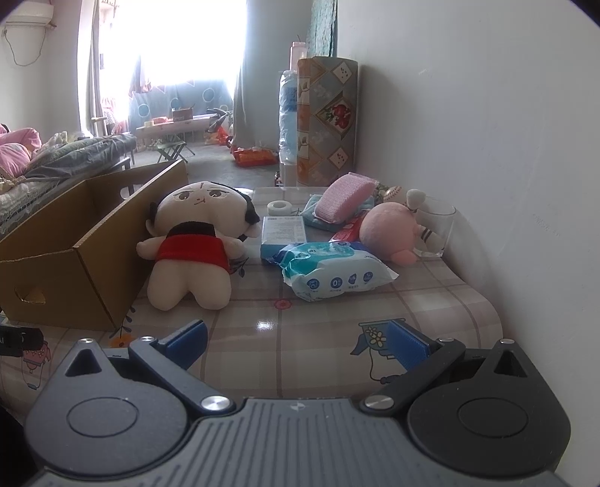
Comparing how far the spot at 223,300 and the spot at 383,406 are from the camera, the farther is the spot at 223,300.
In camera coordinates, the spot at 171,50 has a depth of 2623 millimetres.
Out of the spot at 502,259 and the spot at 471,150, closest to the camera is the spot at 502,259.
